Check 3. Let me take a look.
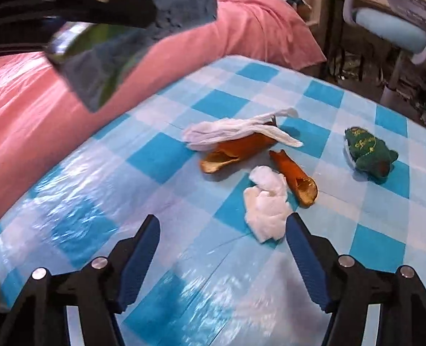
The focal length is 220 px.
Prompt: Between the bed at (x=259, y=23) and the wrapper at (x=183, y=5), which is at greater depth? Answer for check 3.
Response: The bed

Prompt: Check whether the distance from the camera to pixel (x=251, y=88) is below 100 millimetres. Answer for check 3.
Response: No

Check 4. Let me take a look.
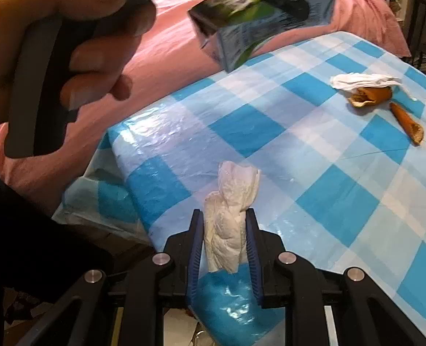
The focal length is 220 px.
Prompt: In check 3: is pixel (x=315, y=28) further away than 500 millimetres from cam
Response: Yes

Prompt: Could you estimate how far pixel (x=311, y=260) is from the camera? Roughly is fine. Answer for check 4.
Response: Approximately 134 millimetres

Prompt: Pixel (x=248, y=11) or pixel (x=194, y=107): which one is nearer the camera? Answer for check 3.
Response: Pixel (x=194, y=107)

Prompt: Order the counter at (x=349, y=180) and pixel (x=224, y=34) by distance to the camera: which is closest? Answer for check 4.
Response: Pixel (x=224, y=34)

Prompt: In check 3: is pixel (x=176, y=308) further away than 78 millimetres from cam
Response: Yes

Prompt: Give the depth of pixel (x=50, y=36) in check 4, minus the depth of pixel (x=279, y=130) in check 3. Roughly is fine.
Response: -126 millimetres

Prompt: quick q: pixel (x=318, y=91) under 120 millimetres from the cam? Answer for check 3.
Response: No

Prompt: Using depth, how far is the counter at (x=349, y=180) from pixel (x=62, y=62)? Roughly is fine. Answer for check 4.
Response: Approximately 215 millimetres

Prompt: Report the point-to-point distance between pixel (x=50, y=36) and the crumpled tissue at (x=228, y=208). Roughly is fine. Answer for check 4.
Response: Approximately 132 millimetres

